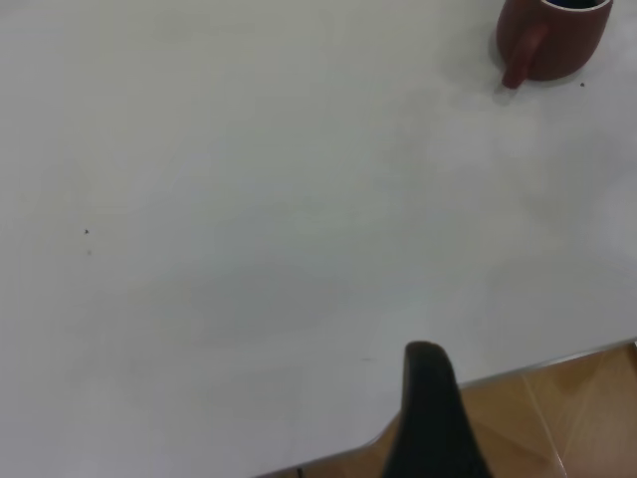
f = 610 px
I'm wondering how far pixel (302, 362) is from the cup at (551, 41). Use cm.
35.2
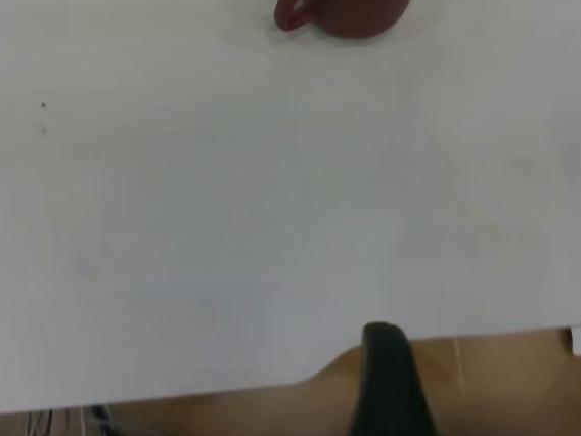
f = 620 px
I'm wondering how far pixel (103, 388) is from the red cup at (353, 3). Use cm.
34.9
